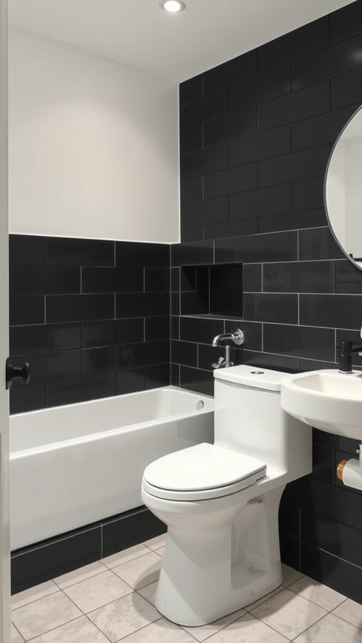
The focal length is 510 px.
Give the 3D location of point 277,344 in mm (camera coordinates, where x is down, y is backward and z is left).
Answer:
(118, -2625, -495)

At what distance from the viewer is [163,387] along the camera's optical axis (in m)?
3.37

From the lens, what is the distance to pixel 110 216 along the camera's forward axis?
305 centimetres

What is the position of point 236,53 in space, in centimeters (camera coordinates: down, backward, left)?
(-148, -283, -31)

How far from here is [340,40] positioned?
2.33 metres

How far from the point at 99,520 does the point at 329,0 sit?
2624mm

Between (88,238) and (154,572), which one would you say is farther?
(88,238)

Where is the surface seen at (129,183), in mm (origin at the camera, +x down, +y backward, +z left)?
(-847, -3125, 313)

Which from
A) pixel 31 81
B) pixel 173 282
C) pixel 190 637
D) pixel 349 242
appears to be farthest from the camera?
pixel 173 282

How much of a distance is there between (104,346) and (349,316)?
1.45m

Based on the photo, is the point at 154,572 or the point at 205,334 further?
the point at 205,334

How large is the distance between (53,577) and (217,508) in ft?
2.99

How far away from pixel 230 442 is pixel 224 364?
553 millimetres

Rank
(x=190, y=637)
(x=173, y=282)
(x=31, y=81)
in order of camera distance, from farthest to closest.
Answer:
1. (x=173, y=282)
2. (x=31, y=81)
3. (x=190, y=637)

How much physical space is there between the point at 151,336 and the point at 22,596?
5.37ft

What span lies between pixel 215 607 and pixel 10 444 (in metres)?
1.27

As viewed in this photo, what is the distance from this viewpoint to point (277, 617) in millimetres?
2059

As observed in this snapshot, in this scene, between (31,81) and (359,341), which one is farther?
(31,81)

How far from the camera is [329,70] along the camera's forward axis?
2367mm

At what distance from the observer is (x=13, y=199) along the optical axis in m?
2.66

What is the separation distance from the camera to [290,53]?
256 centimetres

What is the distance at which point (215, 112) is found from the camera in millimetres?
3018

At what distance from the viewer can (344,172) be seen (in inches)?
91.0
